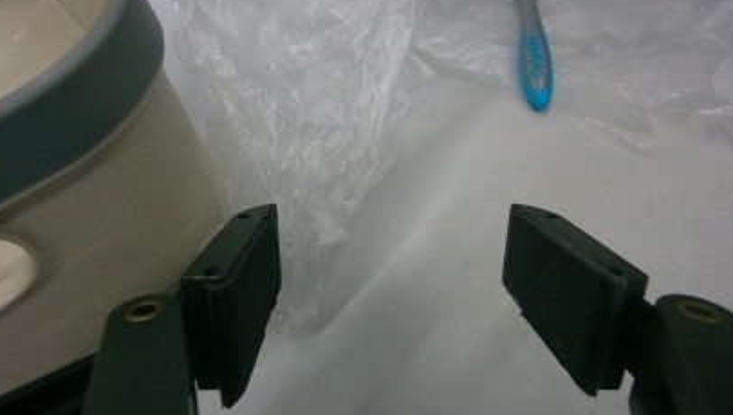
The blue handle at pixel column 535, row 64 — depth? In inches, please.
7.2 inches
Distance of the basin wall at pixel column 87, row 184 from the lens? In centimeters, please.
8.9 centimeters
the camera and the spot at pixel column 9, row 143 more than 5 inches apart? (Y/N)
N
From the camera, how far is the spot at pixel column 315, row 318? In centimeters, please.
13.6 centimeters
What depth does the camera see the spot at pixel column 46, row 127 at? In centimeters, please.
7.1 centimeters
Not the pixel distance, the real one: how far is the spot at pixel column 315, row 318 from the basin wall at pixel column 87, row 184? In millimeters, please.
79 millimeters
